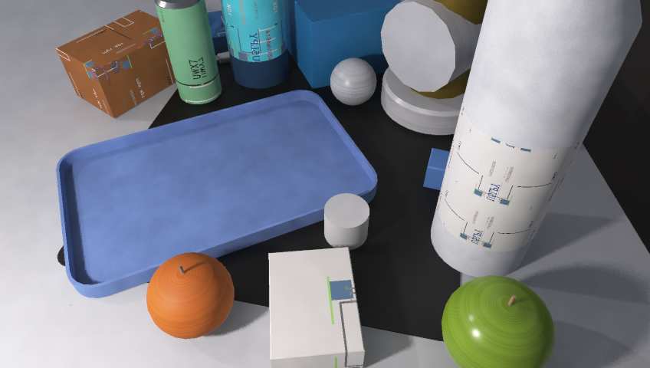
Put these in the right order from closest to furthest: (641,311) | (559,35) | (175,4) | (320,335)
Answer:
(559,35)
(320,335)
(641,311)
(175,4)

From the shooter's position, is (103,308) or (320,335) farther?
(103,308)

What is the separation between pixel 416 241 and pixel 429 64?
0.188m

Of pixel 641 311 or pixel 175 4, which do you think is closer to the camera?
pixel 641 311

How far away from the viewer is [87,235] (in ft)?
1.520

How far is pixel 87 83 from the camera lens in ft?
1.891

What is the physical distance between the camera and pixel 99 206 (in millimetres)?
489

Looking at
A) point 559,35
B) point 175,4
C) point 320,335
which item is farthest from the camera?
point 175,4

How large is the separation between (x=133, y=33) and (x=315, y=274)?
39.7cm

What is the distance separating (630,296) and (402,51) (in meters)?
0.321

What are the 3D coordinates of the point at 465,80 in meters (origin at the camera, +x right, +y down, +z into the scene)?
(0.160, -0.117, 0.551)

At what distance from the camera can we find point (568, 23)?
0.861ft

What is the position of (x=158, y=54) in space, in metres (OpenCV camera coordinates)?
(-0.207, -0.160, 0.599)

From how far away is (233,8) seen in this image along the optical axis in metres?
0.557

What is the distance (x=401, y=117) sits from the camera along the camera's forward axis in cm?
56.7

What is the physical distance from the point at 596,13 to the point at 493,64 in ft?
0.202

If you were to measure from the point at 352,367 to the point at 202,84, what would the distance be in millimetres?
375

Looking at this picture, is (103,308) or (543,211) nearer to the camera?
(543,211)

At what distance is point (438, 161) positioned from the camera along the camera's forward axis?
493 mm

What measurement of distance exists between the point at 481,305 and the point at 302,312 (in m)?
0.133

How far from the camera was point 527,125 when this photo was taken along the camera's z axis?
309 millimetres

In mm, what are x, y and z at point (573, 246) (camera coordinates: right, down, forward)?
(236, 59, 458)

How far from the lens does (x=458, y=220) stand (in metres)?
0.400
